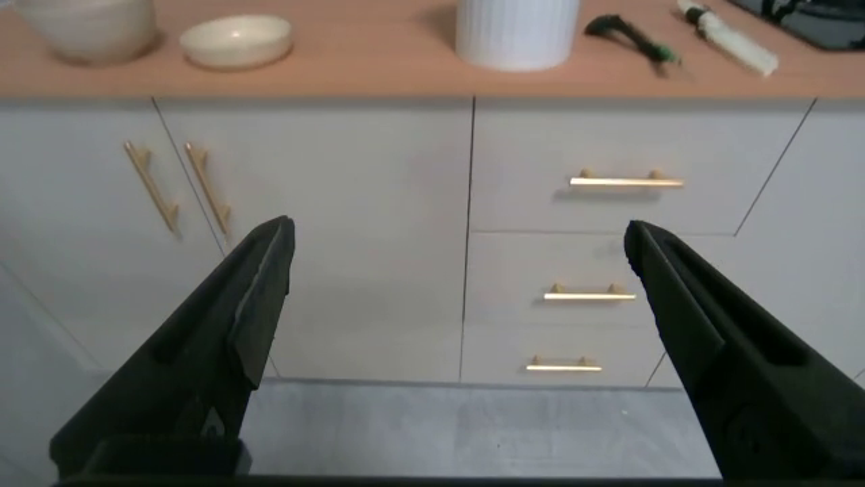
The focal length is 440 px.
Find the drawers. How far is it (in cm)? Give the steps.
Location: (608, 149)
Edges: (473, 167), (773, 167)
Span in pixels = 773 - 473 = 300 px
True span ~ 37.5 cm
Depth = focal length * true span / span in pixels = 440 * 37.5 / 300 = 55.0 cm
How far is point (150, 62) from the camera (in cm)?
51.3
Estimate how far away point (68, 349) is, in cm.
88.8
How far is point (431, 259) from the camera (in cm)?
66.7
